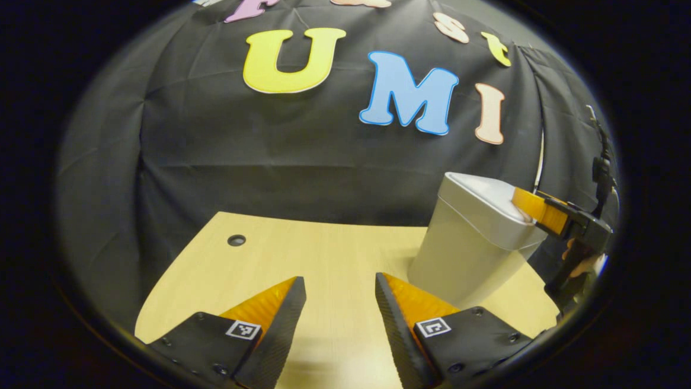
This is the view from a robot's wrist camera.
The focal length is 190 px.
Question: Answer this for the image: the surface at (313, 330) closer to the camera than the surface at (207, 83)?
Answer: Yes

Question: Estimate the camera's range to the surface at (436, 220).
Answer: 31.8 cm

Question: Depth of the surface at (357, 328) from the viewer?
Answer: 24.1 cm

